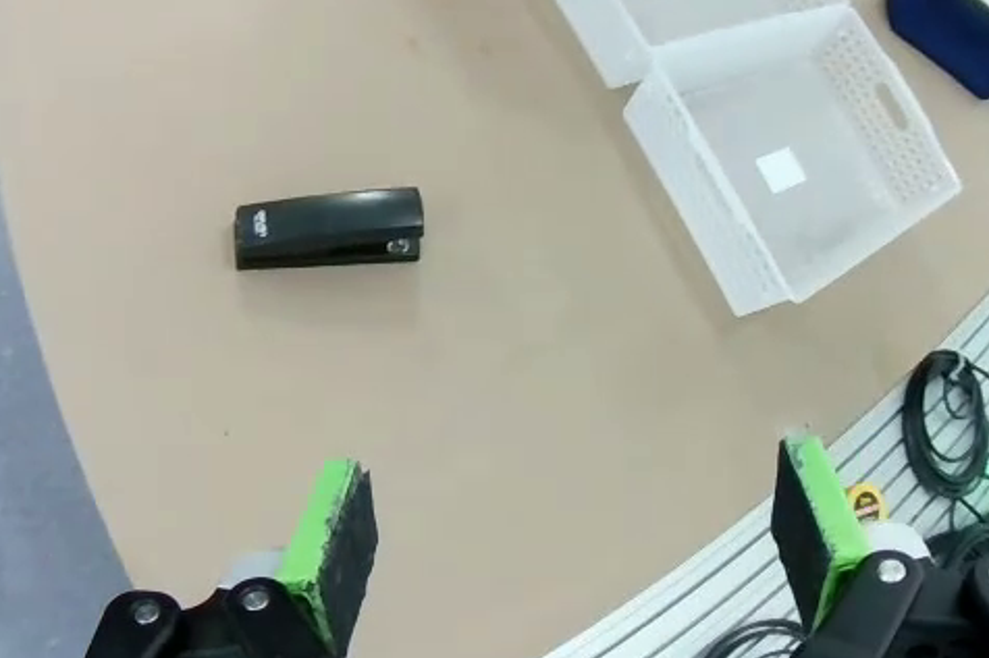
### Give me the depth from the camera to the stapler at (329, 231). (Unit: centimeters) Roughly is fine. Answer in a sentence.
Relative to the camera, the stapler at (329, 231) sits at a depth of 43 centimeters.

